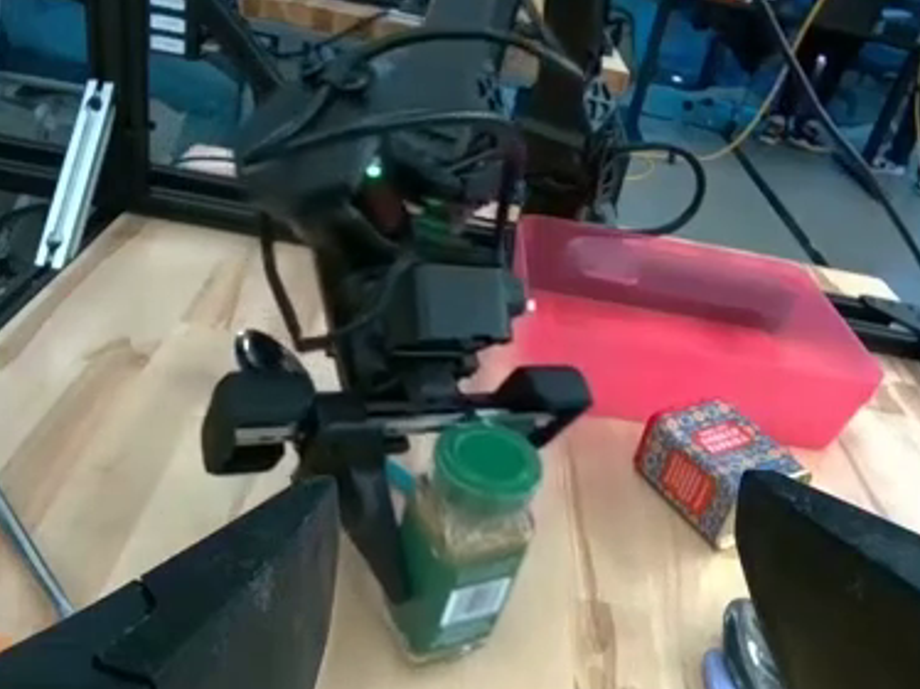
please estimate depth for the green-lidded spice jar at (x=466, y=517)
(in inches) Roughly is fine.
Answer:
12 inches
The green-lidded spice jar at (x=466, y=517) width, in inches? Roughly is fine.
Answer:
2 inches
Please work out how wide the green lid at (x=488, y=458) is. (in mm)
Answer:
42 millimeters
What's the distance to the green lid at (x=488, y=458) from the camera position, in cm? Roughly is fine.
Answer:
33 centimeters
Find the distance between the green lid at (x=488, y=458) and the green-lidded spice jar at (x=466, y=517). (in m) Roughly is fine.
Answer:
0.03 meters
